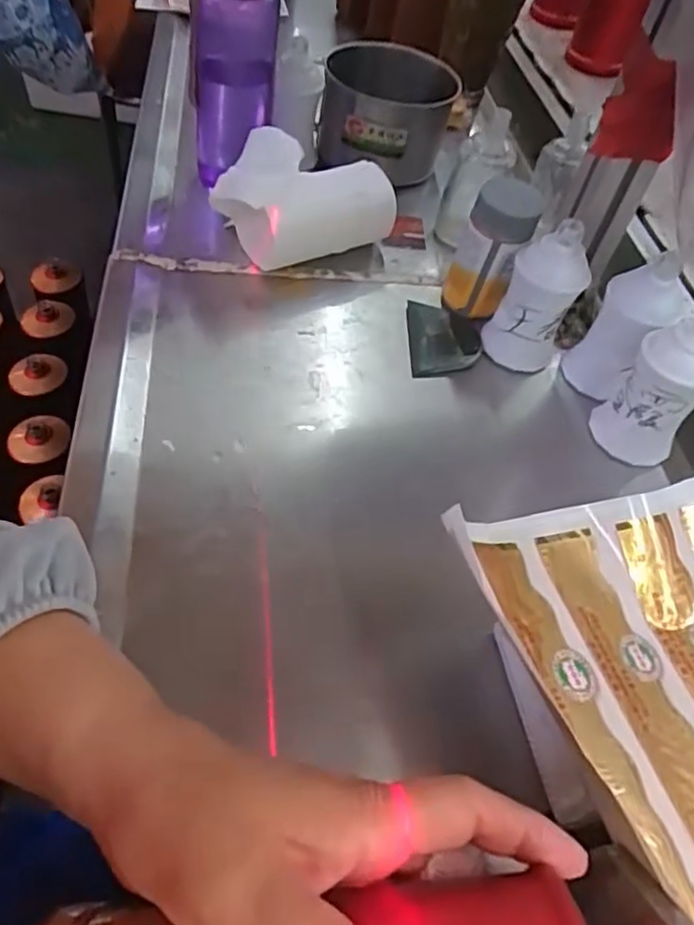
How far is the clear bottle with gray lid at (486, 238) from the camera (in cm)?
54.1
